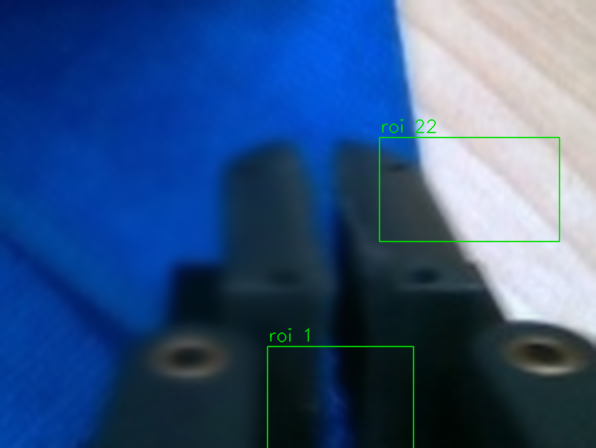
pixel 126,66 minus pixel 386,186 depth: 2.0 inches.
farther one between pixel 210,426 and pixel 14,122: Pixel 14,122.
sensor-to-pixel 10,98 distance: 5.6 inches.
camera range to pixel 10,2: 6.0 inches.
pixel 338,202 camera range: 3.8 inches.
